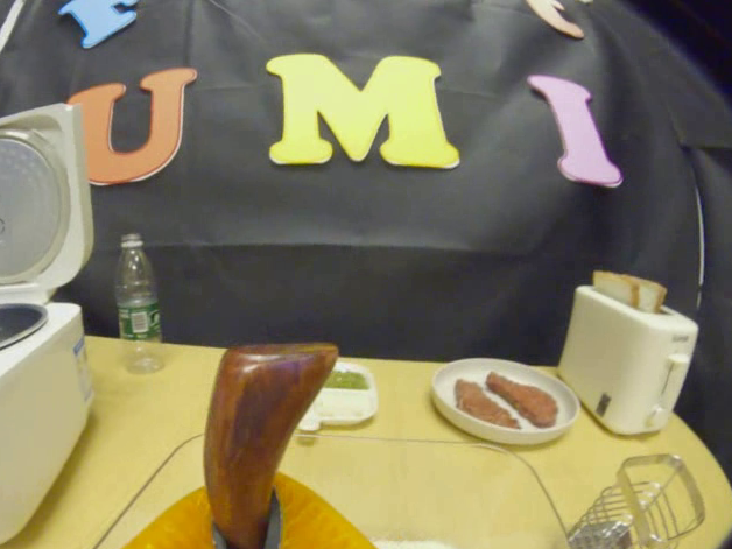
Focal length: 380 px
Less than 80 cm from the camera: is that where the surface at (400, 426) is? Reply YES or NO.

YES

Say how far the surface at (363, 196) is from the surface at (97, 141). Tell me briefly.

About 54.0 cm apart.

how about the surface at (363, 196), is it farther than 28 cm from the camera
Reply YES or NO.

YES

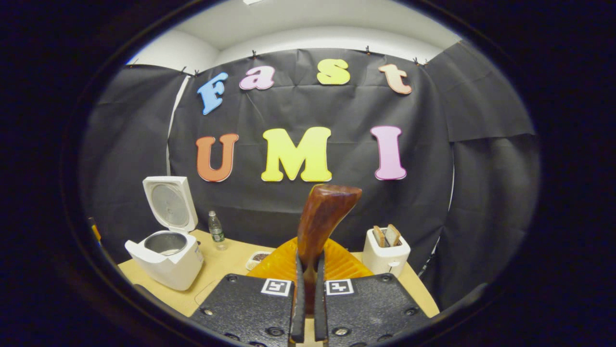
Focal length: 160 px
Less than 150 cm from the camera: is that where the surface at (231, 170) is? Reply YES or NO.

YES

Say how far the wooden spoon at (321, 226) is from the surface at (334, 78). Tell me briefly.

About 93.2 cm apart.

how about the wooden spoon at (321, 226), is it farther than 20 cm from the camera
Reply YES or NO.

NO

